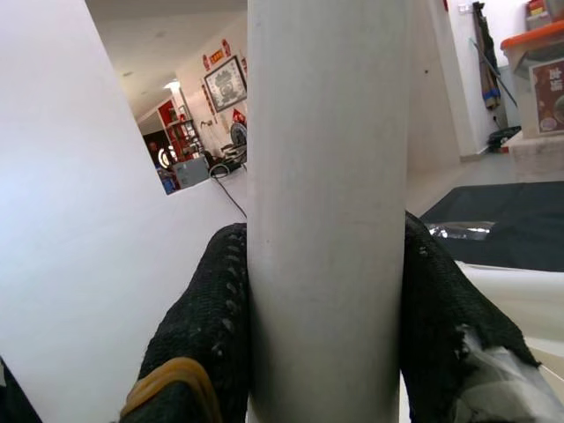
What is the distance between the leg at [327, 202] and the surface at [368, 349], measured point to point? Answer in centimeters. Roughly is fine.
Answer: Around 3 centimeters.
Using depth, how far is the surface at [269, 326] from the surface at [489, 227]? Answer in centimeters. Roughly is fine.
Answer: Around 66 centimeters.
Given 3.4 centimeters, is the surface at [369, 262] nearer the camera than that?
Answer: Nope.
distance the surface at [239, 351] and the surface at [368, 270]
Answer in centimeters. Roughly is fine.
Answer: Around 3 centimeters.
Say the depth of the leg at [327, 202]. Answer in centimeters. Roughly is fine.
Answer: Around 6 centimeters.
